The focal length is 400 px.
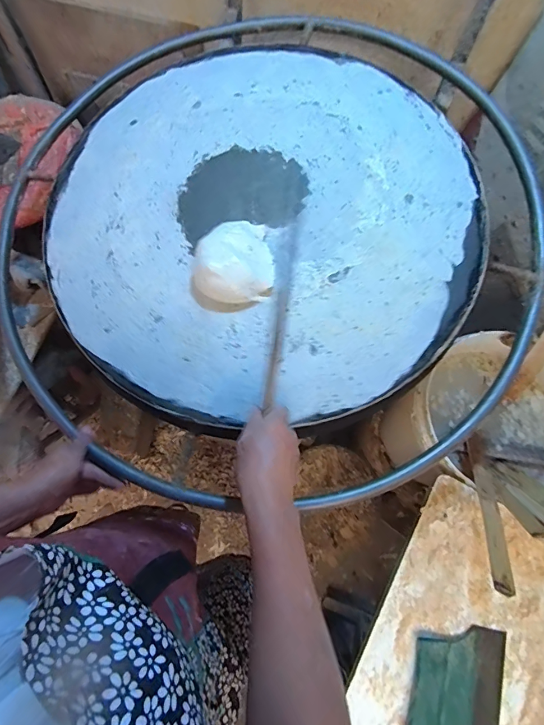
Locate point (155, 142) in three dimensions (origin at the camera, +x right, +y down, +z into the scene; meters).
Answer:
(-0.186, -0.351, 0.621)

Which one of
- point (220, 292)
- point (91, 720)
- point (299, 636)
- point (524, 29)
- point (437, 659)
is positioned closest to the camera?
point (91, 720)

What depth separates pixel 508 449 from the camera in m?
0.760

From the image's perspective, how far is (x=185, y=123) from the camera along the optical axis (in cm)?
63.0

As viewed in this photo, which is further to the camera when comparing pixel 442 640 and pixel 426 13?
pixel 426 13

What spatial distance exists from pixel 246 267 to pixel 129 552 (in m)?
0.363

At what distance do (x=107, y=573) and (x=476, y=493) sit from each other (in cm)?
57.9

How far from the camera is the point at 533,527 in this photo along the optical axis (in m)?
0.589

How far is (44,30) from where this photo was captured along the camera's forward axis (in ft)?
3.179

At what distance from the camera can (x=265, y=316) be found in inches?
21.34

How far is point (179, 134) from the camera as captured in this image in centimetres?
62.2

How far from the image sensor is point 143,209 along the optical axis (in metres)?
0.590

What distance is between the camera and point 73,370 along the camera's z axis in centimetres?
134.8

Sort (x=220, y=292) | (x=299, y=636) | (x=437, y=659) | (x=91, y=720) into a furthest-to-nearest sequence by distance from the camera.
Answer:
(x=437, y=659), (x=220, y=292), (x=299, y=636), (x=91, y=720)

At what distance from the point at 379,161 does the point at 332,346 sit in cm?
30.3

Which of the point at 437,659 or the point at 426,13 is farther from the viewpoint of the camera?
the point at 426,13

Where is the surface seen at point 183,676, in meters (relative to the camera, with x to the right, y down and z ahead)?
(-0.057, 0.199, 0.257)

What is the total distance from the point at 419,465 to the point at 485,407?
4.57 inches

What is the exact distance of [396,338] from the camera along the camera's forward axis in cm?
53.8

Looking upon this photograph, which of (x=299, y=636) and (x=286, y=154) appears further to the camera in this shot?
(x=286, y=154)

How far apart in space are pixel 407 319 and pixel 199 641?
453 mm

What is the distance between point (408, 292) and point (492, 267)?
14.2 centimetres

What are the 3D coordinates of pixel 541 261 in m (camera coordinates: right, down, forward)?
(0.376, -0.143, 0.591)
